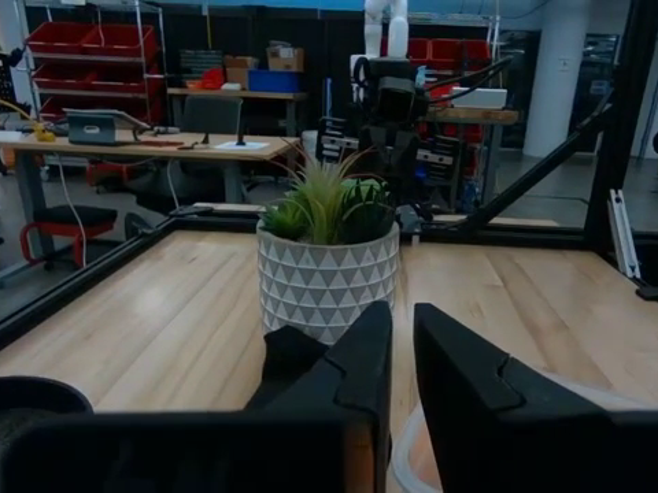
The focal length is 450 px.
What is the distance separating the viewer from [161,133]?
298.0cm

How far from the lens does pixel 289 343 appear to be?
1.257 feet

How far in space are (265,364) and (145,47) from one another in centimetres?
593.6

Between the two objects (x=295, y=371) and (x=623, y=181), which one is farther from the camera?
(x=623, y=181)

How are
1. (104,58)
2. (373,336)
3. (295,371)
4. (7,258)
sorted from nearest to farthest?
(373,336), (295,371), (7,258), (104,58)

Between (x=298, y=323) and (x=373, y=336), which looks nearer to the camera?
(x=373, y=336)

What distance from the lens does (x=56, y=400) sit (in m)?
0.26

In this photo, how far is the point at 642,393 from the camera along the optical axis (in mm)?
383

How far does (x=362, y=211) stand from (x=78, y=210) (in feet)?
10.14

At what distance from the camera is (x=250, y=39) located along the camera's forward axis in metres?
5.66

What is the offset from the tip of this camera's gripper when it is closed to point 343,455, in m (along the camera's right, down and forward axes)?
(-0.018, -0.003, -0.073)

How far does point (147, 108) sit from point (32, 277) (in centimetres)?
314.1

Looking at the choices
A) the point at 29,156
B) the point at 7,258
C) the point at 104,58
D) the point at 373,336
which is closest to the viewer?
the point at 373,336

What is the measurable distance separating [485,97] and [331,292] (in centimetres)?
270.6

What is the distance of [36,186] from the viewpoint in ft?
9.65

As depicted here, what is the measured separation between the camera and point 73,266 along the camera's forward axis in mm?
3069

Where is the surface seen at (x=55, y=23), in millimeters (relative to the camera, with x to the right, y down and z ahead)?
(-3181, -2603, 5438)

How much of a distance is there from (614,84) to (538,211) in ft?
13.39

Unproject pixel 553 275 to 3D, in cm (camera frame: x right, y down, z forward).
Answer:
(34.1, 4.5, 64.7)

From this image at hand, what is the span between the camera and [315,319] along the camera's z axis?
0.39 meters

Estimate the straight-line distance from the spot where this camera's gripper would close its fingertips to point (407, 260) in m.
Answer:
0.60

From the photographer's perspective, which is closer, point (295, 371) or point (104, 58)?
point (295, 371)

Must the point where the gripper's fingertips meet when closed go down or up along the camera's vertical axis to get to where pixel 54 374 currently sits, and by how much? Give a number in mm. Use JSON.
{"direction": "down", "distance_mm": 94}

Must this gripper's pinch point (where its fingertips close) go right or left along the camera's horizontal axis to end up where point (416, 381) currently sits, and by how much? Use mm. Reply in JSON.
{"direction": "right", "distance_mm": 62}

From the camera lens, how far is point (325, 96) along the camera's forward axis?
18.518ft

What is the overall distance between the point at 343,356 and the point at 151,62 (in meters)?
6.23

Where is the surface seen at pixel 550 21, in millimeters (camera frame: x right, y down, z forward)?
(2616, -2664, 5038)
